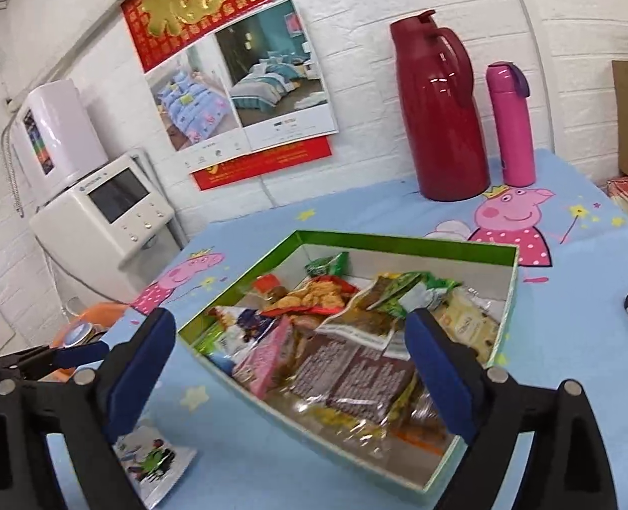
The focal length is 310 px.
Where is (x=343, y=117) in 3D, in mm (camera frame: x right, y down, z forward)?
(62, -268, 562)

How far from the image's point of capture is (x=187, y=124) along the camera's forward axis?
2.026 ft

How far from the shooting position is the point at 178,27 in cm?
48.8

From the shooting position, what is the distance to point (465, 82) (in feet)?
1.139

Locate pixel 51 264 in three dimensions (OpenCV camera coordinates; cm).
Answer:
(-90.8, 5.9, 78.9)

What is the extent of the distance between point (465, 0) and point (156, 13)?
660 mm

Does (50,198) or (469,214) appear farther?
(50,198)

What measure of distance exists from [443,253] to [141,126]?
0.767m

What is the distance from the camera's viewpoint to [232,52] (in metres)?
0.504

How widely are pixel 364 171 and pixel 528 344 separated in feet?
1.585

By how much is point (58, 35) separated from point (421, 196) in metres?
1.131

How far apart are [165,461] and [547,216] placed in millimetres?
522

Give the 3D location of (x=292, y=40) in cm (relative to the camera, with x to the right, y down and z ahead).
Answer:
(-3.2, -39.3, 47.0)

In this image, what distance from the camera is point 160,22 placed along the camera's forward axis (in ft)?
1.588

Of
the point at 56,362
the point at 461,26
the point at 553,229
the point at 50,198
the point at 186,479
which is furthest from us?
the point at 50,198

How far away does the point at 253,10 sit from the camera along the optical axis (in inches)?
17.50

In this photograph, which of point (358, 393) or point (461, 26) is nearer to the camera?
point (358, 393)

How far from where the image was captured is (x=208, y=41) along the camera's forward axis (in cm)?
49.7

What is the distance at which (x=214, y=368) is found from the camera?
23.8cm

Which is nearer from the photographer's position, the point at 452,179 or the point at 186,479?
the point at 186,479

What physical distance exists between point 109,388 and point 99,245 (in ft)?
2.348

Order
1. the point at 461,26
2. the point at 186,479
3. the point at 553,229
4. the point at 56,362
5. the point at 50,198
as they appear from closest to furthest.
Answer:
1. the point at 56,362
2. the point at 186,479
3. the point at 553,229
4. the point at 461,26
5. the point at 50,198

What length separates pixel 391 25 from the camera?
372 millimetres
